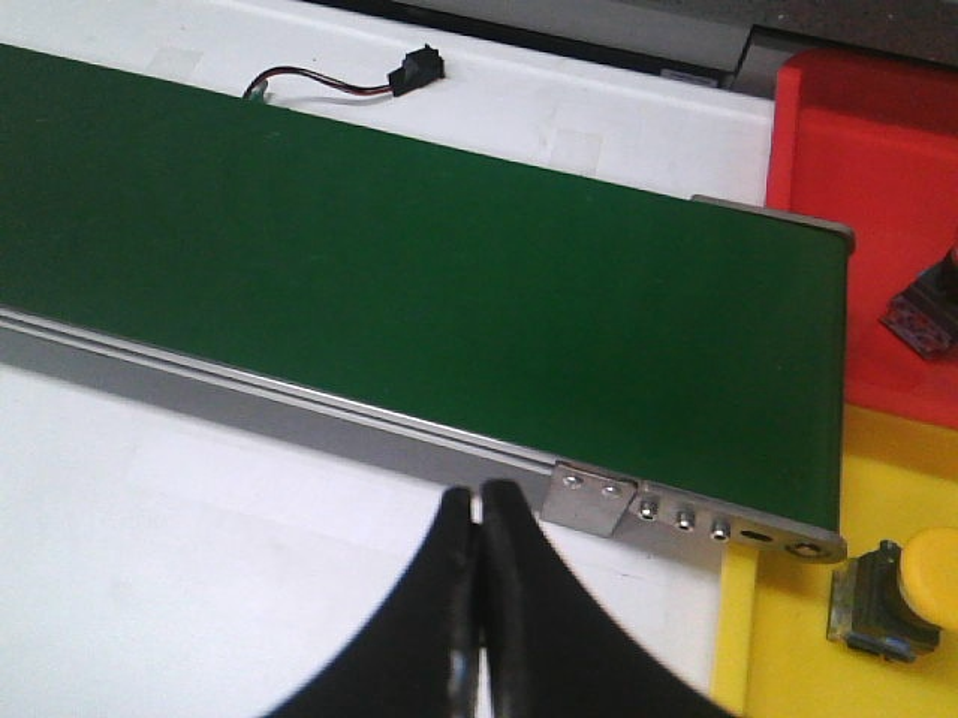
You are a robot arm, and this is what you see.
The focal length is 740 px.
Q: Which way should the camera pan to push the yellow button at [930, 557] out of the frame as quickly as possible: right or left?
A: left
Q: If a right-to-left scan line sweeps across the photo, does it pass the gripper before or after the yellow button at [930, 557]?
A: after
